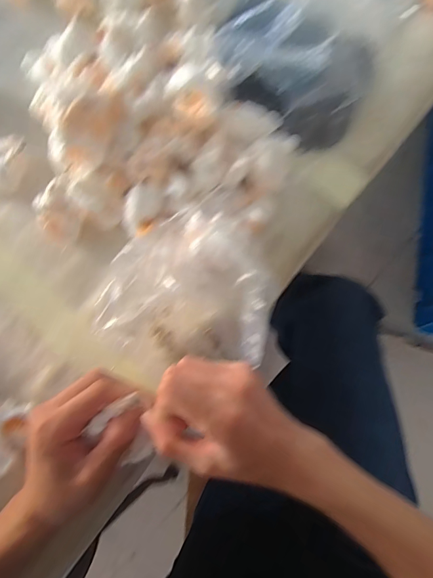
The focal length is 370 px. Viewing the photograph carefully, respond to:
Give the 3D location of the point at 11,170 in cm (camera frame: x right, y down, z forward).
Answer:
(-21.2, -12.3, 38.1)

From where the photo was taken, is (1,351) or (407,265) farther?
(407,265)

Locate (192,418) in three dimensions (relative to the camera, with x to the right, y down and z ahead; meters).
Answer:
(-0.016, 0.086, 0.243)

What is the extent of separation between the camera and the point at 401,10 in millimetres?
433

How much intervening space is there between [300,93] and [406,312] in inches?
36.07

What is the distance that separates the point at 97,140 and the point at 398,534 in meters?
0.414

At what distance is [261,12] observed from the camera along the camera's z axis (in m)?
0.397

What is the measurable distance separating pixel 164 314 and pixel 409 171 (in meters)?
1.178

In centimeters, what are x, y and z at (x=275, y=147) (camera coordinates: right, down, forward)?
(5.6, -13.5, 35.1)

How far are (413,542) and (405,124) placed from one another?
0.409m

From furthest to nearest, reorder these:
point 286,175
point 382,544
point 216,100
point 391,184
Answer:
point 391,184 > point 286,175 > point 216,100 > point 382,544

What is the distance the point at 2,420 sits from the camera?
32.4 cm

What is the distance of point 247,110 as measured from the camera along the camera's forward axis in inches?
13.93

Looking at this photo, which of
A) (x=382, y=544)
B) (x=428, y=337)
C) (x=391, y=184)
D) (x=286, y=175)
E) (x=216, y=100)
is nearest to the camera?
(x=382, y=544)

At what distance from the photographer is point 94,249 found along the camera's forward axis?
0.384 m

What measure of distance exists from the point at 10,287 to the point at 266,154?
289 millimetres

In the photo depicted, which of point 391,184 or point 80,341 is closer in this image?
point 80,341

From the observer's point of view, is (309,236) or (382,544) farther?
(309,236)

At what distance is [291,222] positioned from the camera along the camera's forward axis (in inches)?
15.29

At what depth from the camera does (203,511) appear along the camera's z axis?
1.683 feet

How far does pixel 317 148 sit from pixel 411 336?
2.747 ft

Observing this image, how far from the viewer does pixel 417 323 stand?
103.8cm

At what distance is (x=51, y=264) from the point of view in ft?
1.247
